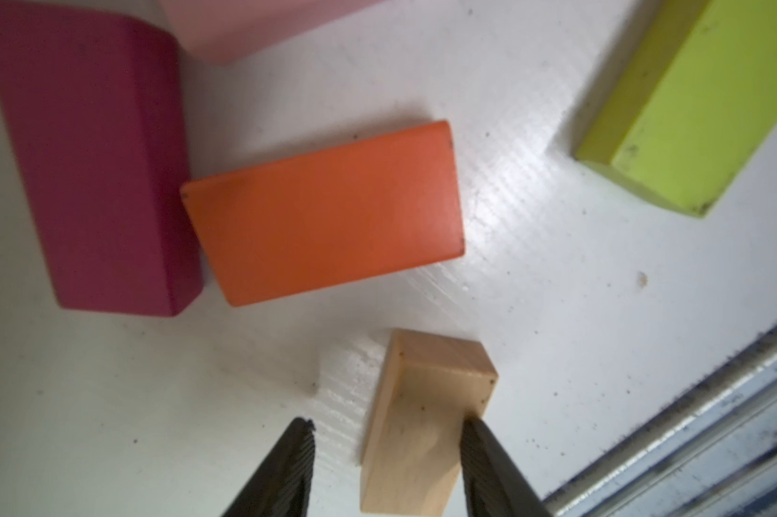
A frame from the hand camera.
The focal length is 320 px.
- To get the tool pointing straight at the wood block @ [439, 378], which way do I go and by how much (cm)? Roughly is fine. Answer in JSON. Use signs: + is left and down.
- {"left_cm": -1, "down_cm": -2}
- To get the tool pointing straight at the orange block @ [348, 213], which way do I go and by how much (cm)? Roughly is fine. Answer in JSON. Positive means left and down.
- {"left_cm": 1, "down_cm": -6}
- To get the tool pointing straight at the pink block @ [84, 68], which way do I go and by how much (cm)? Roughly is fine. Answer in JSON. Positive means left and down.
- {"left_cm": 6, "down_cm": -9}
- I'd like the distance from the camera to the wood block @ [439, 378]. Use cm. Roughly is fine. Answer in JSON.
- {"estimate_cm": 9}
